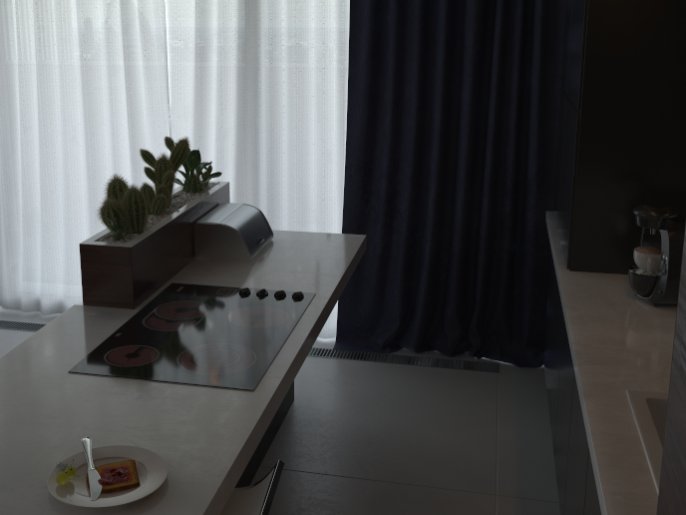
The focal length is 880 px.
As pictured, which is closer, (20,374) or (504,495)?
(20,374)

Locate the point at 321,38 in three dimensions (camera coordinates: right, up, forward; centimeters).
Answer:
(-10, 104, 414)

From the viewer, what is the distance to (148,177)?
3122 mm

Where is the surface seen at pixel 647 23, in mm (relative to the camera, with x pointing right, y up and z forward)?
(996, 768, 2929)

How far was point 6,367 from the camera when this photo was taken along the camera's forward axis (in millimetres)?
2298

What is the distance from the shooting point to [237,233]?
3.22 metres

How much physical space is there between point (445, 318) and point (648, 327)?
174 cm

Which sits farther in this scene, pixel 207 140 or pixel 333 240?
pixel 207 140

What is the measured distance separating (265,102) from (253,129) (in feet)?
0.50

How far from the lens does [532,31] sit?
13.0 ft

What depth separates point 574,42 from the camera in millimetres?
3292

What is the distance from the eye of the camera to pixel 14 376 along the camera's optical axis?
224 cm

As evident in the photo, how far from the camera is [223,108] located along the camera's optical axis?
4327 millimetres

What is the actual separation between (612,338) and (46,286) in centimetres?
324

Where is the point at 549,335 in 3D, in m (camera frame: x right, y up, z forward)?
(0.89, -0.34, 3.92)

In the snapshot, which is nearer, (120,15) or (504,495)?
(504,495)

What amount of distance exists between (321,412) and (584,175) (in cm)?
149

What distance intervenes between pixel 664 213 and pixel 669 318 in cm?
32

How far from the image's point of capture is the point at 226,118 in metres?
4.36

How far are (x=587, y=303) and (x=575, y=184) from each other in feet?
1.55

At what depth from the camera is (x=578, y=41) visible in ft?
10.3

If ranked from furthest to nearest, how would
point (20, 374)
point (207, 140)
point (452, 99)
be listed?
point (207, 140), point (452, 99), point (20, 374)

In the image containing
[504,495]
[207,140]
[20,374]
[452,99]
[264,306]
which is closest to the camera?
[20,374]
